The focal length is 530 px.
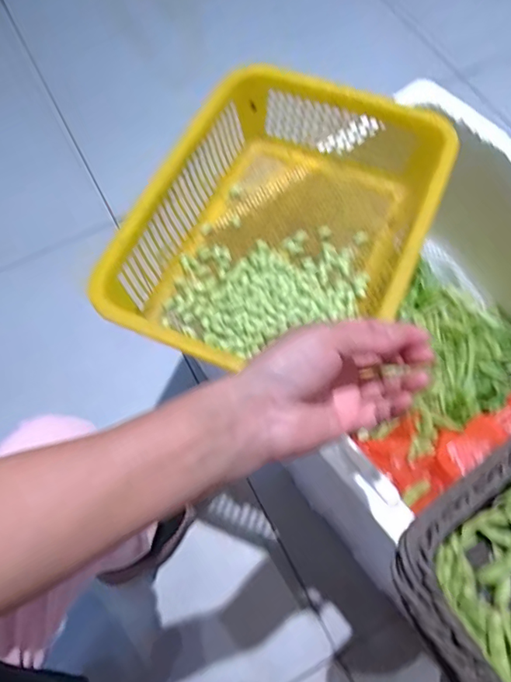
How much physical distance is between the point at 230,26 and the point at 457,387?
138.6 cm

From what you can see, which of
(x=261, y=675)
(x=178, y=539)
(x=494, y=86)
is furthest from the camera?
(x=494, y=86)

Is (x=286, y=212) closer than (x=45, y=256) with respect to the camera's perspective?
Yes

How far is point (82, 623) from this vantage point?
69.9 centimetres

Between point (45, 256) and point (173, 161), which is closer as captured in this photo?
point (173, 161)

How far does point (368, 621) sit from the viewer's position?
2.309 feet

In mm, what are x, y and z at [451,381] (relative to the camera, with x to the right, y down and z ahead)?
(266, 55, 720)

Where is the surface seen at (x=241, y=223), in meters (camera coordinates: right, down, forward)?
(-0.016, -0.136, 0.611)

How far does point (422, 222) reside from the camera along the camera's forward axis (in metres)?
0.50

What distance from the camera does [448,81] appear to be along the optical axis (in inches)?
46.41

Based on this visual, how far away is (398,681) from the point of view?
680 mm

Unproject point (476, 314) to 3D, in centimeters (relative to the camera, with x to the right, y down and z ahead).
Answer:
(33.8, -4.0, 81.1)

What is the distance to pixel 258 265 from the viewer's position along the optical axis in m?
0.57

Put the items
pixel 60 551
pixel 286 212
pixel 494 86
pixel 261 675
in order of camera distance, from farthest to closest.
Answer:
1. pixel 494 86
2. pixel 261 675
3. pixel 286 212
4. pixel 60 551

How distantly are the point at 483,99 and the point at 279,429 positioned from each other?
1104mm

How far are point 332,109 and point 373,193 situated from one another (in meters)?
0.11

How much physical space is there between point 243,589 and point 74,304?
627 mm

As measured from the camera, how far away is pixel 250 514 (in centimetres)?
77.2

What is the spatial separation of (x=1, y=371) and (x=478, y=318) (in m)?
0.91

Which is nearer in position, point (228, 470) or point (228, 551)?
point (228, 470)

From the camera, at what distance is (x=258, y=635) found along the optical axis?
2.322ft

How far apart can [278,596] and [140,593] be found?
0.19m

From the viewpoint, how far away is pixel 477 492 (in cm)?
39.2
